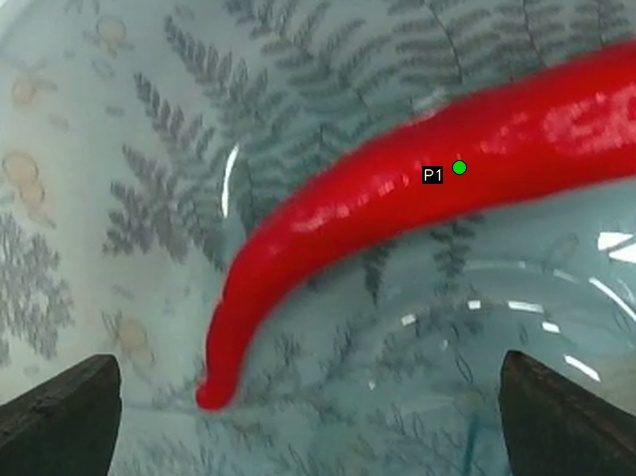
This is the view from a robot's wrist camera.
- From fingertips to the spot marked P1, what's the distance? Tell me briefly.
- The Euclidean distance from the gripper fingertips to the spot marked P1 is 5.5 cm.
